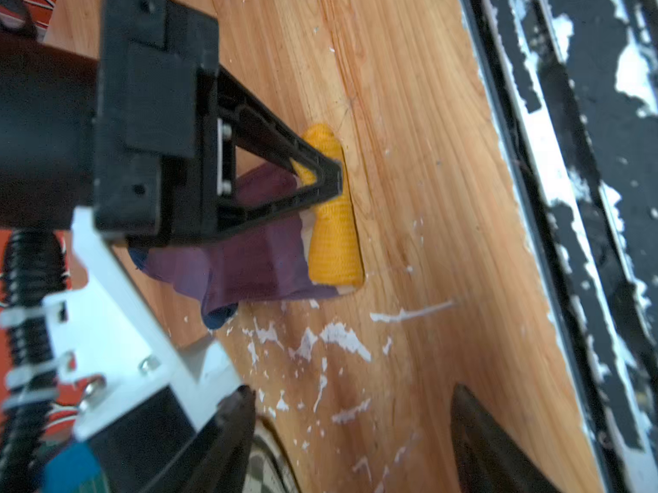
how far is pixel (302,287) from pixel (130,29) in real life
Answer in mm.
151

Checking: how far is pixel (168,77) from my camera right now in mm?
83

Can you tell me whether pixel (130,29) or pixel (480,71) is closer to the camera?
pixel (130,29)

